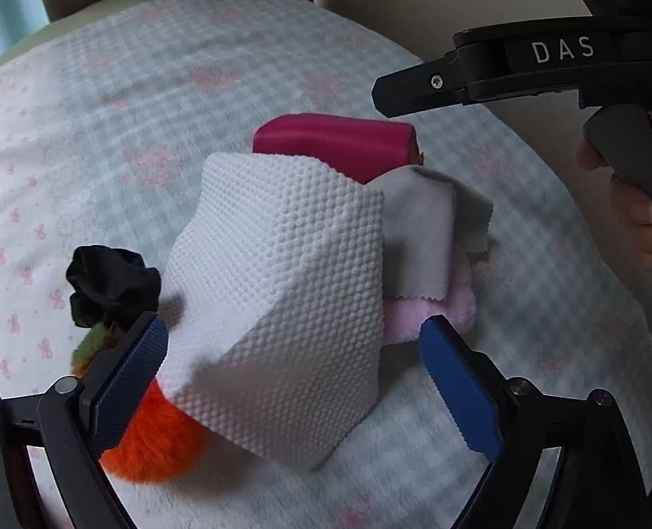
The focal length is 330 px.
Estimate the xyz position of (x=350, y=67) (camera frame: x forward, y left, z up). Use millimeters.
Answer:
(296, -29, 197)

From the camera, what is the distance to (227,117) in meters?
0.255

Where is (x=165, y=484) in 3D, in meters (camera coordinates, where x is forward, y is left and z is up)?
(0.148, 0.089, -0.134)

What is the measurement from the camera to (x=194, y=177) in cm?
22.8

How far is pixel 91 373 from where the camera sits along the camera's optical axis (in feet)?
0.233

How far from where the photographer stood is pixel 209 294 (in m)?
0.142

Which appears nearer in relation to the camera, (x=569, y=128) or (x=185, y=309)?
(x=185, y=309)

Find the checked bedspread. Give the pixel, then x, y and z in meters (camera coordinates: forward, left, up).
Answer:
[78,111], at (0.238, 0.244, 0.146)

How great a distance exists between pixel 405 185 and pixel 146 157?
0.656 feet

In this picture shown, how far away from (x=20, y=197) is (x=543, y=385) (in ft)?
1.484

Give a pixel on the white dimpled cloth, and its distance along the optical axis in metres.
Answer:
(279, 306), 0.127 metres

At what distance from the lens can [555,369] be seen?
0.675 ft

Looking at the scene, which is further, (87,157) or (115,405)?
(87,157)

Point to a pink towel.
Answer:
(425, 314)

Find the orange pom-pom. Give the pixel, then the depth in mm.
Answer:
(149,447), 119 mm

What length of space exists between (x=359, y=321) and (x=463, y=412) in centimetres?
6.7

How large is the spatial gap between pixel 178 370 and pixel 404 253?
115 mm

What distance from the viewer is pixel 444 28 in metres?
0.392

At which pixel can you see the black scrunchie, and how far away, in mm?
(111, 285), 141 mm

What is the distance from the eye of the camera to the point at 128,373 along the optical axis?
80mm

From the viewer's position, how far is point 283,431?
0.148m

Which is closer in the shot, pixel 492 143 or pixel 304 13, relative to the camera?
pixel 492 143

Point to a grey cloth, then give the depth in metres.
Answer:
[420, 230], 0.159 metres
